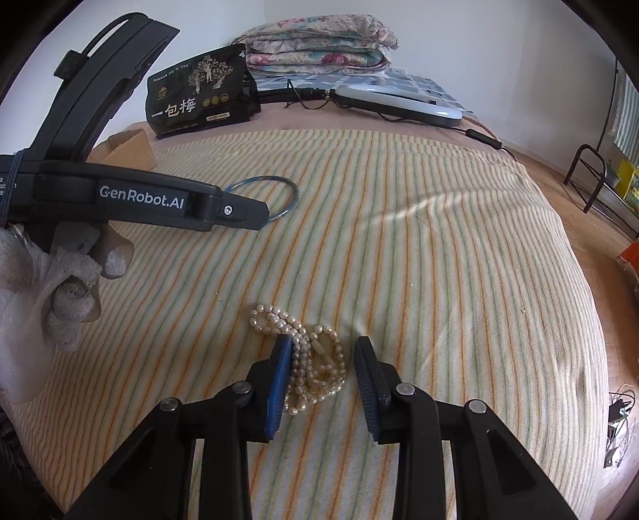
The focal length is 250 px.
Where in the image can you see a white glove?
[44,295]

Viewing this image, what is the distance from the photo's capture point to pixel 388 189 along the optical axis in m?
0.196

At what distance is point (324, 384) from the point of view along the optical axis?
0.109 meters

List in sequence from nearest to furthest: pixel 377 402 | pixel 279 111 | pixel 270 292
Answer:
pixel 377 402 → pixel 270 292 → pixel 279 111

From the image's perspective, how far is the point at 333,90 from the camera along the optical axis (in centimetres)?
39.6

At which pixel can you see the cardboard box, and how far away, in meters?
(128, 147), 0.214 meters

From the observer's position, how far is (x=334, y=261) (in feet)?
0.500

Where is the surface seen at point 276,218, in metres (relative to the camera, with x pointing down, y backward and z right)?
(-0.044, -0.176, -0.033)

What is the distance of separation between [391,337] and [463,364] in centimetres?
4.5

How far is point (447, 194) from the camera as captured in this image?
0.629 feet

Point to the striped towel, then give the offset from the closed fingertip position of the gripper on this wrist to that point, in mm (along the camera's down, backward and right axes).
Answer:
(399,280), offset (-35, -13, 45)

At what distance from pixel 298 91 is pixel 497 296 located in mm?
508

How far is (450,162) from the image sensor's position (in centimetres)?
22.8

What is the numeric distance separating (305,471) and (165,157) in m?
0.405

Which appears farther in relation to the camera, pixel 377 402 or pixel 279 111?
pixel 279 111

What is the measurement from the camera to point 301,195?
0.194m

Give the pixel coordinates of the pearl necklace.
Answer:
(308,356)

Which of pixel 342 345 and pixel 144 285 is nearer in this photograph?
pixel 342 345

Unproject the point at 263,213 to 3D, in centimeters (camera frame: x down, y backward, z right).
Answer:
(-4.1, -15.0, -3.7)

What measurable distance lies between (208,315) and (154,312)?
0.043 m

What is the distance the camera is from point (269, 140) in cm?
27.4
